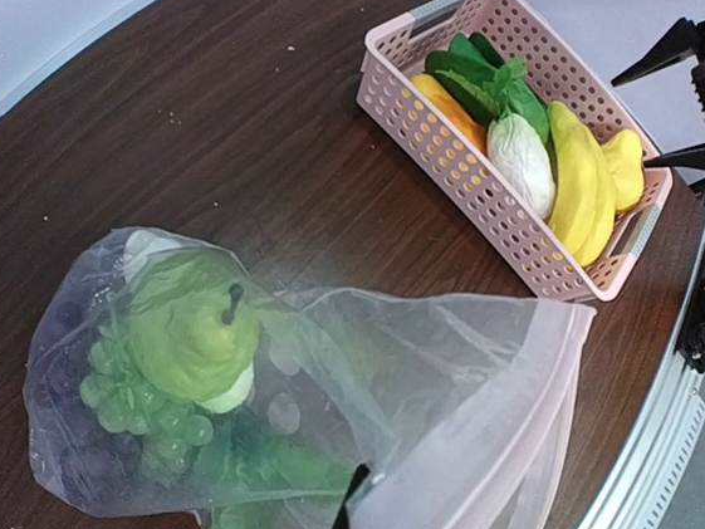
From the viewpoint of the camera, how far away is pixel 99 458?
0.748 feet

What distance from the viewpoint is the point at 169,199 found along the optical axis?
1.062ft

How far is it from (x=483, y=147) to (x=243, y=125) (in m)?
0.208

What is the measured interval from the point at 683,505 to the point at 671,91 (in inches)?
22.50

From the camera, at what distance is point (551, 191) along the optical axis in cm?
31.8

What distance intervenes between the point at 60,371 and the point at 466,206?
345mm

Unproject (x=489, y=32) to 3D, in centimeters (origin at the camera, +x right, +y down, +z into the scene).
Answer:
(15.4, -26.7, 41.7)

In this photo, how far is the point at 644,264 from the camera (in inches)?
16.67

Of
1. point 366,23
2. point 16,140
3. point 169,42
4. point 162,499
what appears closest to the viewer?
point 162,499

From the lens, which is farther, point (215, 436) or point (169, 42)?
point (169, 42)

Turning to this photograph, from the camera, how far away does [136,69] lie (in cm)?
34.4

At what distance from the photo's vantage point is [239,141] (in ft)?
1.144

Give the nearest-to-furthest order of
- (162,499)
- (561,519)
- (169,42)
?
(162,499) < (561,519) < (169,42)

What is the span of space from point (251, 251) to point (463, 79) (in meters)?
0.215

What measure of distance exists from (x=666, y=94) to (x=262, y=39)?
1.834 ft

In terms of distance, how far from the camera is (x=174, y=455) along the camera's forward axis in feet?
0.750

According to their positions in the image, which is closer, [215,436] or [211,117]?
[215,436]

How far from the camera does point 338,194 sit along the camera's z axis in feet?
1.170

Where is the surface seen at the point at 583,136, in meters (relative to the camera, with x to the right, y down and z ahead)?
(0.200, -0.112, 0.319)

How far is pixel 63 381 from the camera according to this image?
0.757ft

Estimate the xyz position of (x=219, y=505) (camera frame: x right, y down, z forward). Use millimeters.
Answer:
(-86, 152, 230)

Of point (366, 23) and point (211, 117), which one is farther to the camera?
point (366, 23)

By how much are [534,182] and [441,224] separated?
93 mm
